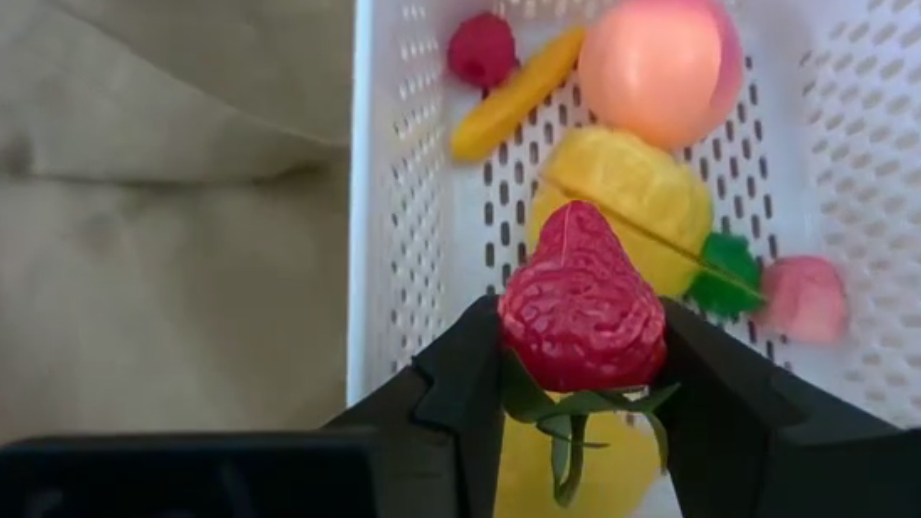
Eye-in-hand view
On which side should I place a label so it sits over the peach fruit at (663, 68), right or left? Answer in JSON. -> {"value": "right"}
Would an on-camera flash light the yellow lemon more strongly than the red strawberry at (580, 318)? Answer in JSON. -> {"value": "no"}
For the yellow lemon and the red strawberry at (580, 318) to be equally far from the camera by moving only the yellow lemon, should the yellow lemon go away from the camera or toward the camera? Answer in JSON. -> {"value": "toward the camera"}
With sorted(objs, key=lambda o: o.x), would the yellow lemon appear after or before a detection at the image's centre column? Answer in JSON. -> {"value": "after"}
